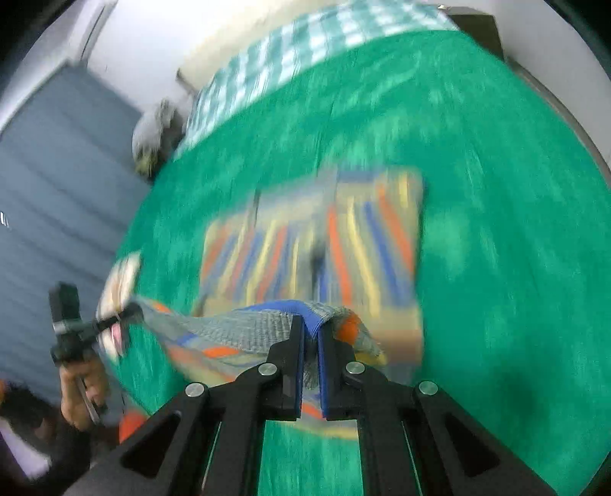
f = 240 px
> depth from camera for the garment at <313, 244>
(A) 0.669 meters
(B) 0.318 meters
(B)
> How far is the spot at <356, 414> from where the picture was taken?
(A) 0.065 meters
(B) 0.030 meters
(A)
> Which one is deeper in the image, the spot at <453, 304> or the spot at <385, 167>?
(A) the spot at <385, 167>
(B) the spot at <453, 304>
(A)
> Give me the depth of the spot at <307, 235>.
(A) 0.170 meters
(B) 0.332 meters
(B)
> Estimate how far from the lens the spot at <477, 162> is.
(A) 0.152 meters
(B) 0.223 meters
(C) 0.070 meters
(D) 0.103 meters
(B)
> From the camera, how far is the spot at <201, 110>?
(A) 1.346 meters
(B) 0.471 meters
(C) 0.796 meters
(A)
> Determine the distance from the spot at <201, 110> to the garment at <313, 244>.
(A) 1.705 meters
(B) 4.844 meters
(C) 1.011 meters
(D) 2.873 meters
(A)
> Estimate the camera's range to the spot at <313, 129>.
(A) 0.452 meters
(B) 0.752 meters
(A)
